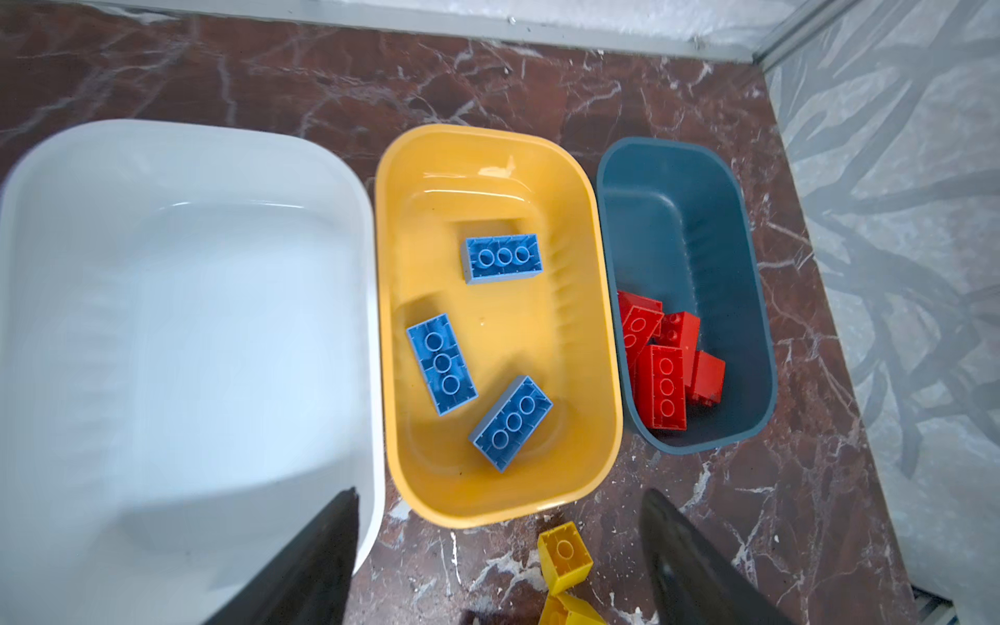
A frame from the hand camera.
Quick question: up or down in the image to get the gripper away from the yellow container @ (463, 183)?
Down

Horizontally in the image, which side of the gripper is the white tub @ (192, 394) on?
Left

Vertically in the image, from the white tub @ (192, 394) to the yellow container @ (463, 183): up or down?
Up

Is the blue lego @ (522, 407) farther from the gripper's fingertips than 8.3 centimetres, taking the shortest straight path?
Yes

